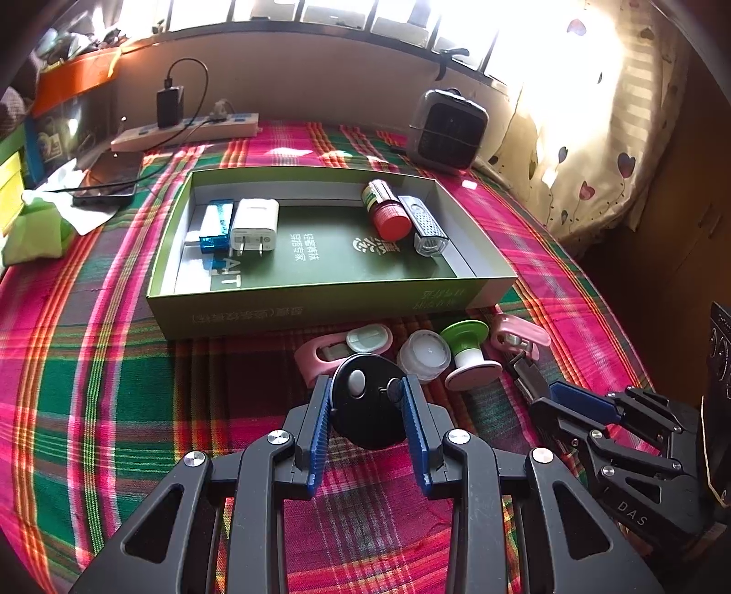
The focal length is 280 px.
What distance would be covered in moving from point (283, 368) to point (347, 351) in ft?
0.119

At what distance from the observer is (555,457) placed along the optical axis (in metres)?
0.061

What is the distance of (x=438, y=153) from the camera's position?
37.8 centimetres

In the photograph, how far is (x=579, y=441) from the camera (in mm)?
108

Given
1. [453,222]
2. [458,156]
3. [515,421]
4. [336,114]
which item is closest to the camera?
[515,421]

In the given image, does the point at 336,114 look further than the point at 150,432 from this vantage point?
Yes

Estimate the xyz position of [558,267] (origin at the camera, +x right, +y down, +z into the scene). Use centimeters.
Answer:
(26.0, -5.8, 31.0)

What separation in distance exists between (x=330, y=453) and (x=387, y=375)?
47 mm

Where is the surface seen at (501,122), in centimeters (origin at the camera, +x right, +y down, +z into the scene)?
(32.2, -44.2, 49.6)

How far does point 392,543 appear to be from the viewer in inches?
3.75

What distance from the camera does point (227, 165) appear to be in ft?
0.860

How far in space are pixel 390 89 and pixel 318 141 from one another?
0.239m

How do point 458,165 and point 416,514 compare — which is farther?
point 458,165

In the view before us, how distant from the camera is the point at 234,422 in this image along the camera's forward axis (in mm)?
116

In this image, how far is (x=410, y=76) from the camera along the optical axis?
1.403ft

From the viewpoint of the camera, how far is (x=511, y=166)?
565mm

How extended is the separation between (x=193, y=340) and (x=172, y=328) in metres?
0.015
